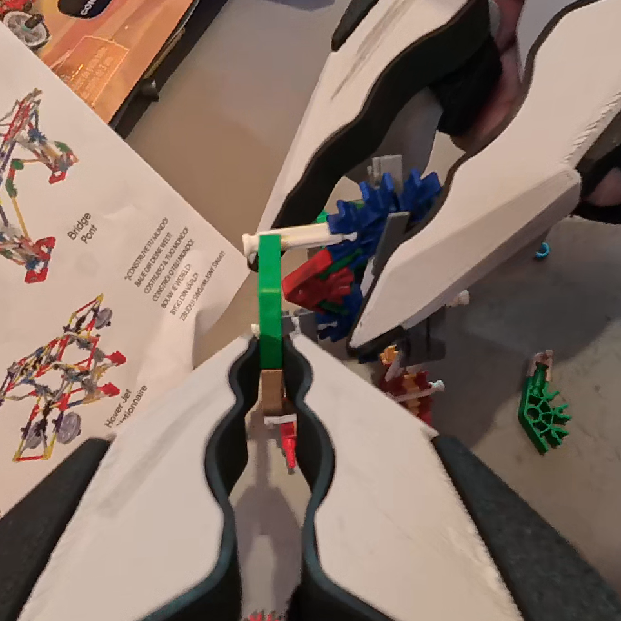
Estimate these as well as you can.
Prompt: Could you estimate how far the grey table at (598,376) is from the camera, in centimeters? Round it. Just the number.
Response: 28

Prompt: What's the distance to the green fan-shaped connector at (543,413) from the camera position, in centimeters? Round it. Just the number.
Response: 26

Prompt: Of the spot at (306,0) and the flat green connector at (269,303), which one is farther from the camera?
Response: spot at (306,0)

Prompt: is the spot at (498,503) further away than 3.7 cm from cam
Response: Yes.

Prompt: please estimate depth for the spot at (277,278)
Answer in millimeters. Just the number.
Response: 141

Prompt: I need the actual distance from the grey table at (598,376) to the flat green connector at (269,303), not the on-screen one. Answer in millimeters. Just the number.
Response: 215

